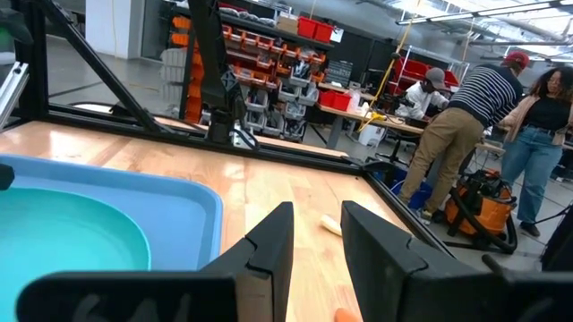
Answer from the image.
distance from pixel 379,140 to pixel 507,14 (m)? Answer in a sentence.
Pixel 379,140 and pixel 507,14 sit about 2.741 m from each other.

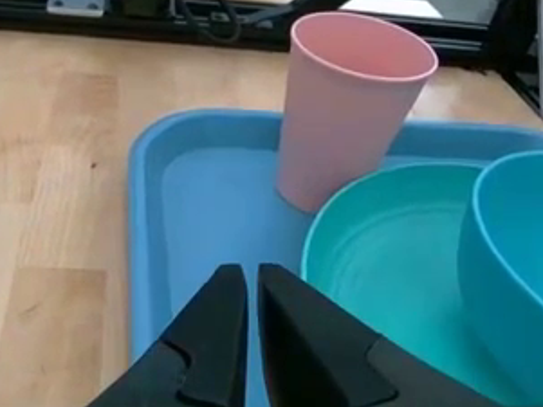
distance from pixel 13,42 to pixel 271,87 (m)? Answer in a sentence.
Pixel 13,42 and pixel 271,87 sit about 0.229 m from each other.

